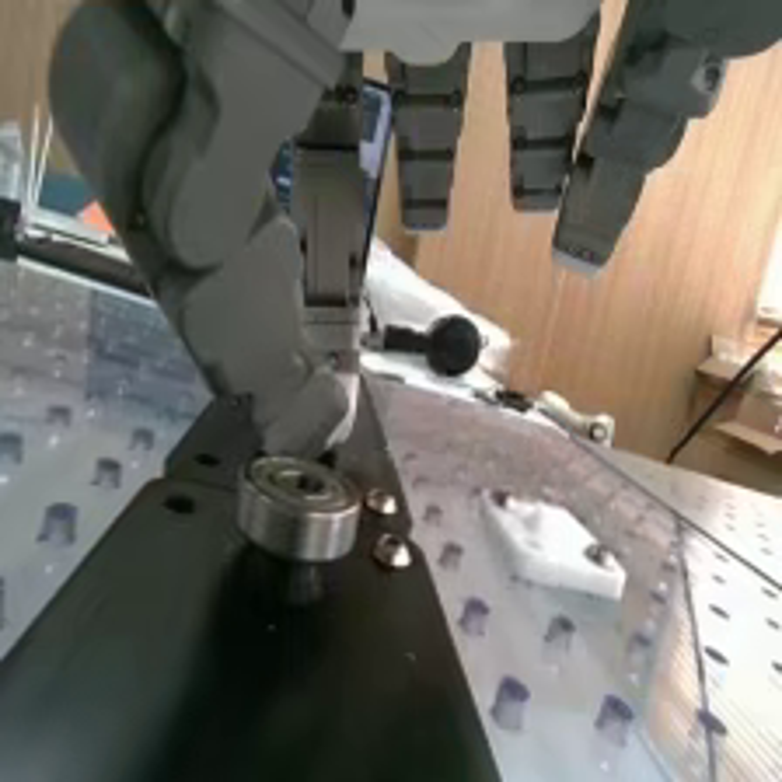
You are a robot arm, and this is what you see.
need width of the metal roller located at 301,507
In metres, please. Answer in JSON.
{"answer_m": 0.022}

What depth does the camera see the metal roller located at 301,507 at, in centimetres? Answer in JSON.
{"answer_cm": 8.5}

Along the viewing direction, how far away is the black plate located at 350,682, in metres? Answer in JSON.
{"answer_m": 0.076}

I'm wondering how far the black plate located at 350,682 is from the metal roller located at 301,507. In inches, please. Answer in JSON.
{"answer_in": 0.9}

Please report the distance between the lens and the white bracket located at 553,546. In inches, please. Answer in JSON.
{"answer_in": 6.1}

